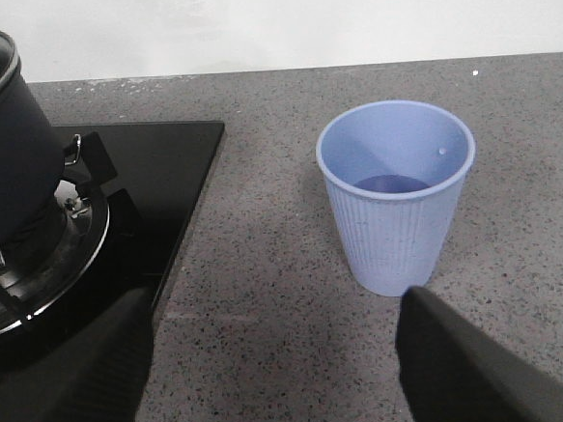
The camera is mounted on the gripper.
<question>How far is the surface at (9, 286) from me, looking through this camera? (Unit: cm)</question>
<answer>33.9 cm</answer>
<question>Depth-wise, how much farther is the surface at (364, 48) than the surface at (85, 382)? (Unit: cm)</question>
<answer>43.1 cm</answer>
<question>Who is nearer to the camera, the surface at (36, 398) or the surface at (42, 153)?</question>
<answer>the surface at (36, 398)</answer>
